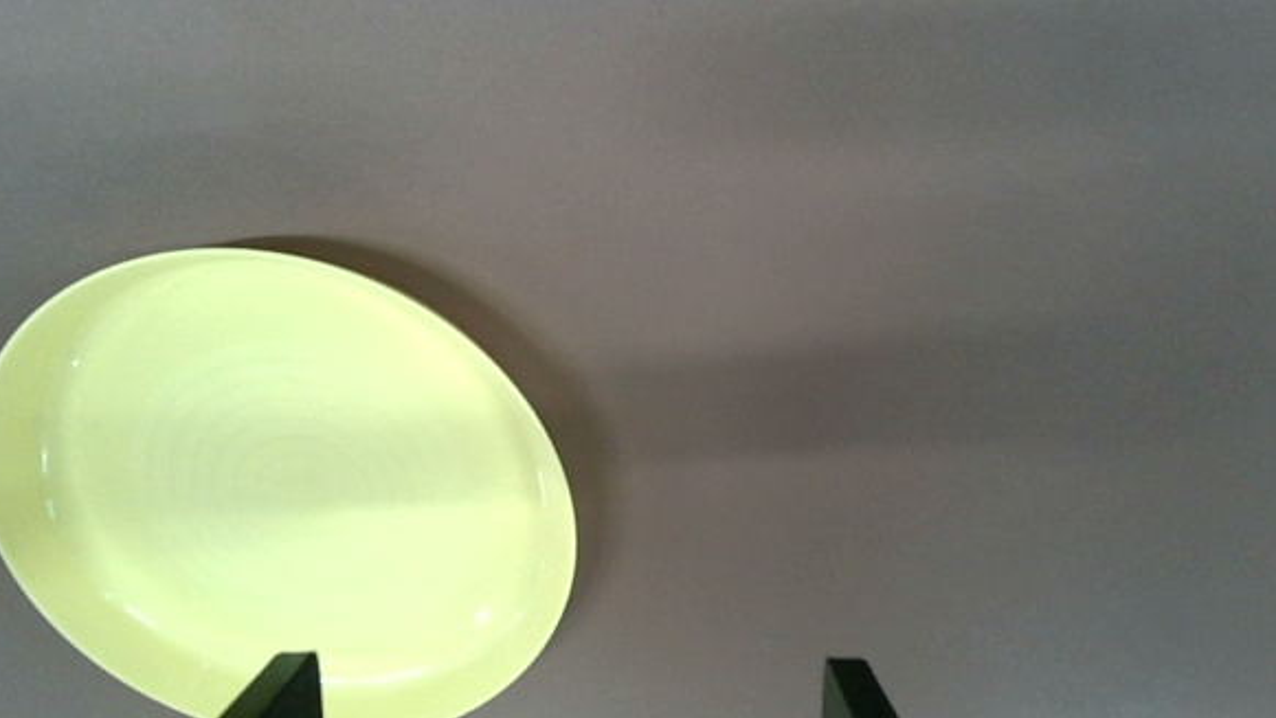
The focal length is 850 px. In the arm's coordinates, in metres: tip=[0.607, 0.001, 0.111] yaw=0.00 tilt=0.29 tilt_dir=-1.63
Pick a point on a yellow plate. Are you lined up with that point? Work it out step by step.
Yellow plate: pixel (244, 455)
Where the gripper would land: (605, 417)
Error right in the image ≈ -0.117 m
Error up in the image ≈ -0.012 m
Image right, in the arm's axes = (cos(yaw), sin(yaw)) = (cos(0.00), sin(0.00)) = (1.000, 0.000)
Image up, in the arm's axes = (-sin(yaw), cos(yaw)) = (0.000, 1.000)
Move = error right × image right + error up × image up = -0.117 × (1.000, 0.000) + (-0.012) × (0.000, 1.000) = (-0.117, -0.012) m
Goal = tip + move = (0.607, 0.001) + (-0.117, -0.012) = (0.490, -0.011) m
Length of the move = √((-0.117)² + (-0.012)²) = 0.118 m
Lined up (within 0.02 m)? 0.118 ≥ 0.02, so no
